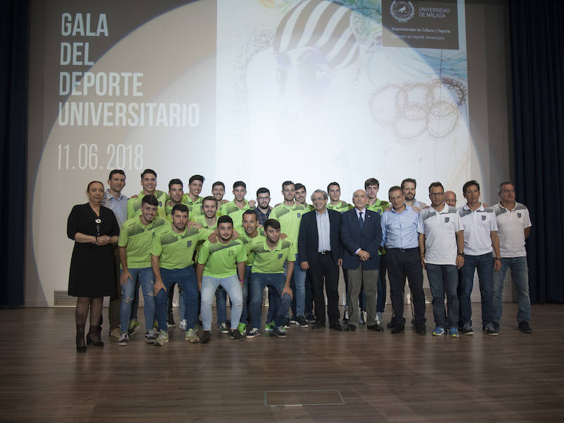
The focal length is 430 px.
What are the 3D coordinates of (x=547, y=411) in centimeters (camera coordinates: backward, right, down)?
(-219, 136, 102)

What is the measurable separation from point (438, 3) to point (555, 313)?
15.2ft

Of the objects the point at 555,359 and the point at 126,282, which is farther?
the point at 126,282

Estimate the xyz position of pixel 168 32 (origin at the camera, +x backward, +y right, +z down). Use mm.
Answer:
(-6282, -1640, -2589)

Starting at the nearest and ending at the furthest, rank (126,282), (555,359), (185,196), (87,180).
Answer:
1. (555,359)
2. (126,282)
3. (185,196)
4. (87,180)

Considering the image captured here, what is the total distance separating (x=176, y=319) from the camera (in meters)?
5.08

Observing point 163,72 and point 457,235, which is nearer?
point 457,235

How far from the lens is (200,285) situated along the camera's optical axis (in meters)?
4.10

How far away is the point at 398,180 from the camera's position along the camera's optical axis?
6.23m

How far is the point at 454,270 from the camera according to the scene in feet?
13.2

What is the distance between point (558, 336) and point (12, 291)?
6.51 metres

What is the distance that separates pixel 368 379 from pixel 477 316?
3072 mm

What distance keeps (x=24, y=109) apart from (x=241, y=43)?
3.18 metres

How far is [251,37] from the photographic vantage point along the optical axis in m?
6.22

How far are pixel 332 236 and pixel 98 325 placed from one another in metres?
2.30

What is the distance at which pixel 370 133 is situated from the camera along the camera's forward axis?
6256 millimetres

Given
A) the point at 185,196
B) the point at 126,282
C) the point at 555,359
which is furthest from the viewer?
the point at 185,196

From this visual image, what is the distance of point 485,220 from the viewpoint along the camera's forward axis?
4176 mm

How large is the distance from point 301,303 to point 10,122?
473cm

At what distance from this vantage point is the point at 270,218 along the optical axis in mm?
4318

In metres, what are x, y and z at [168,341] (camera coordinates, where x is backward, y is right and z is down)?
(-3.85, -1.00, 1.15)

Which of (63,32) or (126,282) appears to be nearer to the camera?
(126,282)

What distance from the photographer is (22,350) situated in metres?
3.56
